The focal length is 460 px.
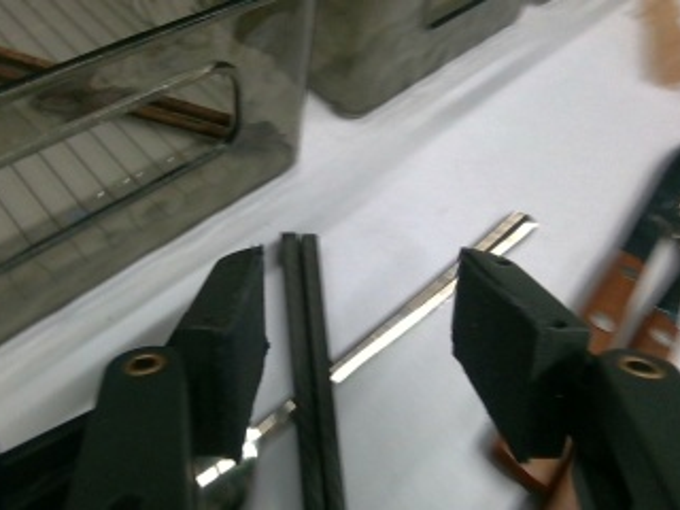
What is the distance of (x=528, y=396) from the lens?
74mm

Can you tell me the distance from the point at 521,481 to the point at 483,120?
0.156 m

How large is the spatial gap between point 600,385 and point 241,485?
9.0 centimetres

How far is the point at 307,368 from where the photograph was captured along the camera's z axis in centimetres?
14.2

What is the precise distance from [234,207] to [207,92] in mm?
61

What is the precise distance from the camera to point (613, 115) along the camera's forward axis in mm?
238

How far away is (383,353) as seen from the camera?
151mm

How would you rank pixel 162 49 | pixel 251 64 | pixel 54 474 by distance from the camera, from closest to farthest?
pixel 54 474
pixel 162 49
pixel 251 64

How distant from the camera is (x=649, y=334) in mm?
160

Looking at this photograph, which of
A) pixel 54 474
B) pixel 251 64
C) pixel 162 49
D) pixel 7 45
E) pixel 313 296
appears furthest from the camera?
pixel 7 45

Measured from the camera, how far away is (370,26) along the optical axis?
170 millimetres

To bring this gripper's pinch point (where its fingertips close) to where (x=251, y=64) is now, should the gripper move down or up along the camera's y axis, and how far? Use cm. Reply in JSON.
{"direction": "up", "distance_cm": 6.1}

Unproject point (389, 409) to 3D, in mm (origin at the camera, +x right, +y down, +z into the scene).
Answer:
(15, 47, 142)

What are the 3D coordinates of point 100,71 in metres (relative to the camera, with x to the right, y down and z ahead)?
(-0.051, -0.039, 0.096)

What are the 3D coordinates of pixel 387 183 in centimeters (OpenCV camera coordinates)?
(1.9, -2.9, 19.0)

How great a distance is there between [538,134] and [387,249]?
0.344 feet

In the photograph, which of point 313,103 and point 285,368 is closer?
point 285,368

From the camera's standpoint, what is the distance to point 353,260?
0.553 feet

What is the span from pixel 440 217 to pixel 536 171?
5.7 centimetres

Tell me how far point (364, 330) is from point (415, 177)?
0.074m

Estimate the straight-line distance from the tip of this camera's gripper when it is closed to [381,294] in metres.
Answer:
0.050

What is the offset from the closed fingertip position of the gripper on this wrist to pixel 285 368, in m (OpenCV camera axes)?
(-0.022, 0.028, 0.030)

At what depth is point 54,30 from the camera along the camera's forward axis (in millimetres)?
208

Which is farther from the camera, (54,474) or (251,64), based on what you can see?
(251,64)

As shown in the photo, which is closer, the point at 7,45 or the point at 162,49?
the point at 162,49

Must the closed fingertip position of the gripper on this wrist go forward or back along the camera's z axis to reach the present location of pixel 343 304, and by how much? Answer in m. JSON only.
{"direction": "forward", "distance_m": 0.045}

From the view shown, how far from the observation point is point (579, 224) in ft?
0.639
